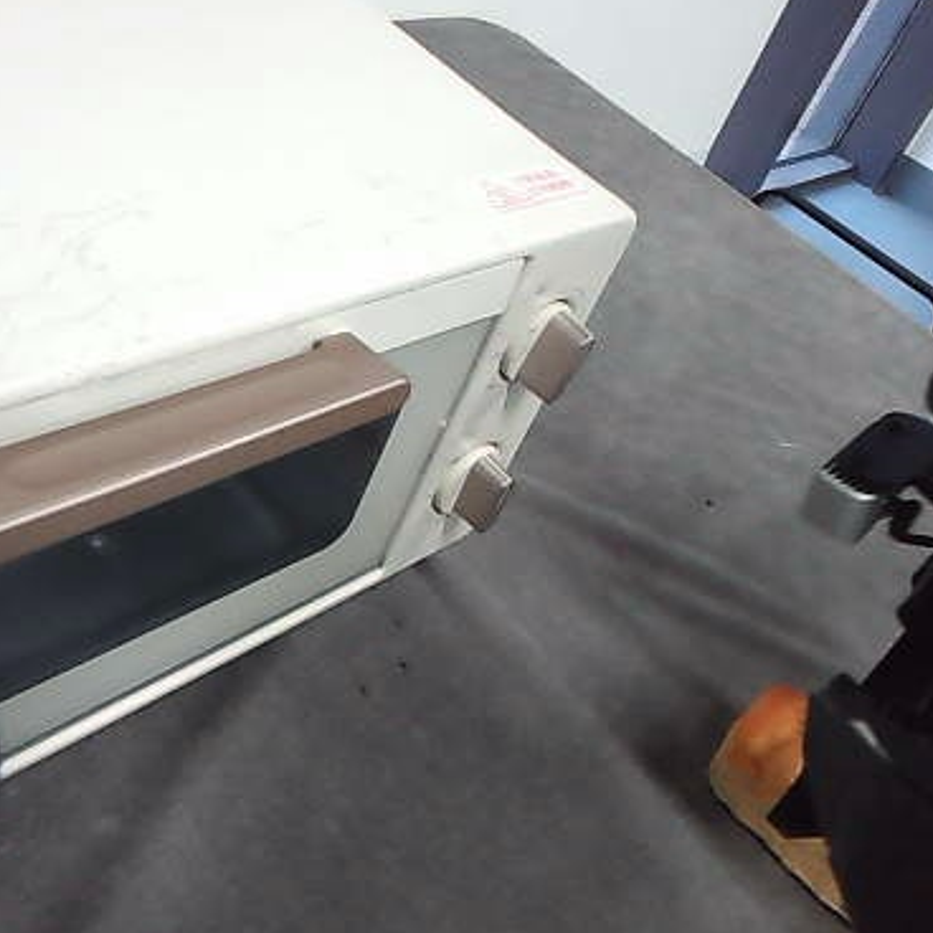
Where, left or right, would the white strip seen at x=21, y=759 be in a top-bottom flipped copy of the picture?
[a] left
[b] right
[a]
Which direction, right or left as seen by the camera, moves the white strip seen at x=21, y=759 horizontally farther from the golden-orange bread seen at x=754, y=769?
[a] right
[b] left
[b]
